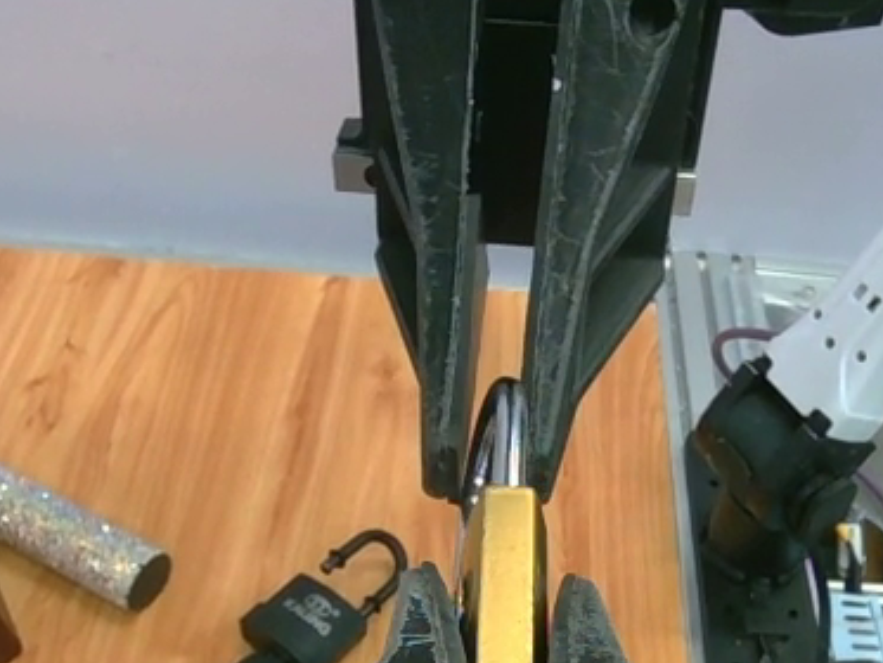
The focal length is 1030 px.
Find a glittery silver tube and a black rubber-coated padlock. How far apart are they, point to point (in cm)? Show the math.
Glittery silver tube: at (98, 555), depth ≈ 57.9 cm
Black rubber-coated padlock: at (301, 626), depth ≈ 57.2 cm
Gap in the image plane ≈ 12.4 cm
Depth gap = 57.9 - 57.2 = 0.7 cm
Total distance = √(gap in the image plane² + depth gap²) = √(12.4² + 0.7²) = 12.4 cm
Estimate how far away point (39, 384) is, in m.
0.70
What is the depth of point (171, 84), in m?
0.76
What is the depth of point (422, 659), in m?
0.10
